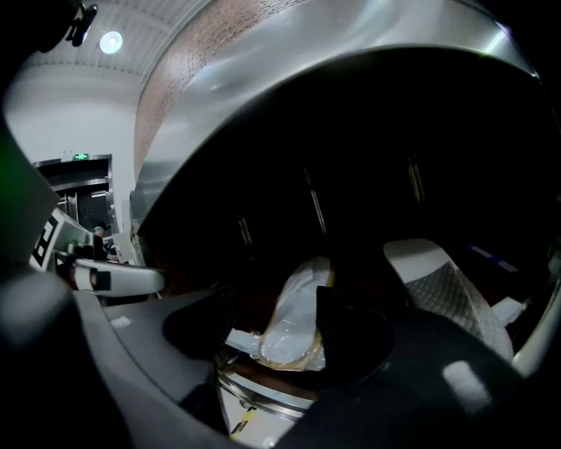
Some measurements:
Q: Which is nearer in depth, pixel (179, 131) or pixel (158, 187)?
A: pixel (179, 131)
Q: Which is nearer in depth, pixel (185, 127) or pixel (394, 248)?
A: pixel (185, 127)
Q: Which is nearer in depth, pixel (158, 181) or pixel (247, 234)?
A: pixel (158, 181)
Q: How far is pixel (179, 131) to pixel (185, 127)?
A: 1.1 centimeters
Q: What's the distance to pixel (167, 167) from the camera position?
A: 10.2 centimeters
